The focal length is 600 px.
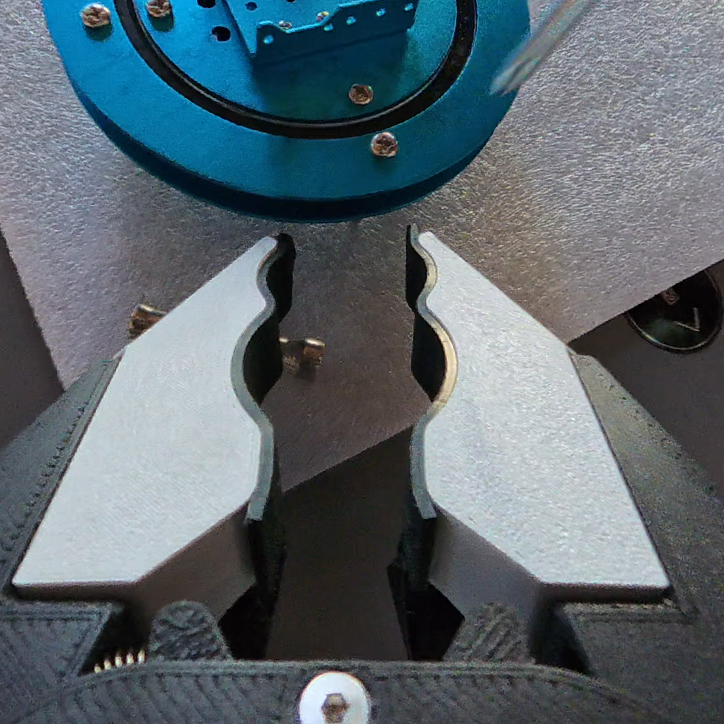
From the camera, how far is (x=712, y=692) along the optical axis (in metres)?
0.059

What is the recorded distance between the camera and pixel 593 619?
64mm

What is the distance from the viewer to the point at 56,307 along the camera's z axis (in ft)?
0.484

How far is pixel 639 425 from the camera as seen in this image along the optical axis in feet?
0.278

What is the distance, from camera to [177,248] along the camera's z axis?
0.156 meters

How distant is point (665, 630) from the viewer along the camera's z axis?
6.4cm

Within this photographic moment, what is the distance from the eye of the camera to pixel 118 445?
81 millimetres

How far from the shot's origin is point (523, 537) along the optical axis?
7.1 cm

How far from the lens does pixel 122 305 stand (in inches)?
5.92
